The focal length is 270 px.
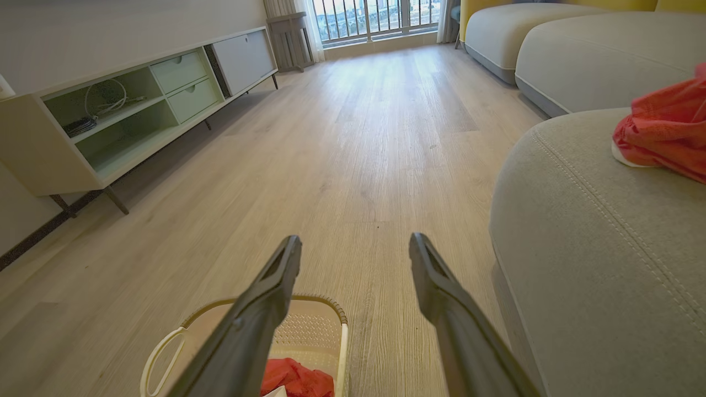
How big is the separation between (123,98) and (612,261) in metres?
1.753

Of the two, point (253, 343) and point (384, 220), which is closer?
point (253, 343)

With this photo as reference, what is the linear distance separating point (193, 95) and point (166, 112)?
205 mm

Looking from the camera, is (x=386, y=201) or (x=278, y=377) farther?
(x=386, y=201)

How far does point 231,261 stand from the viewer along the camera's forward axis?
812mm

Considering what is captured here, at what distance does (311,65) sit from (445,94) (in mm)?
2321

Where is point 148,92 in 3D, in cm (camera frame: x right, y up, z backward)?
(-100.0, 52.2, -131.5)

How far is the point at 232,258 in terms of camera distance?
32.46 inches

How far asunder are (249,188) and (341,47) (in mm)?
3085

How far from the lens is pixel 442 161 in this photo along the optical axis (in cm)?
107.2

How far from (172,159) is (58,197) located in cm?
55.6

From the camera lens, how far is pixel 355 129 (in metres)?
1.490

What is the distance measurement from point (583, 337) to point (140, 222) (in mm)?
1354

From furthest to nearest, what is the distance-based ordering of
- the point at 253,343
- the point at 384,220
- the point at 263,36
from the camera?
the point at 263,36 > the point at 384,220 > the point at 253,343

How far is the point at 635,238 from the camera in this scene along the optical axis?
238mm

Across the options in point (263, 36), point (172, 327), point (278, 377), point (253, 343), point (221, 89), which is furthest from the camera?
point (263, 36)

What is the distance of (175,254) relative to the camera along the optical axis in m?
0.885

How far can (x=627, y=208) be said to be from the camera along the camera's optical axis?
260 mm

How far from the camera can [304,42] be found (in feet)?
10.893

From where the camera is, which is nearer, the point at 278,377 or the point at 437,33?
the point at 278,377

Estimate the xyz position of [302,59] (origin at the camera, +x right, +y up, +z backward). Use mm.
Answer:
(-615, 1712, -3360)

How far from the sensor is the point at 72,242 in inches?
41.49

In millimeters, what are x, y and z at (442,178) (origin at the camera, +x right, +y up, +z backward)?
(320, 69, -976)
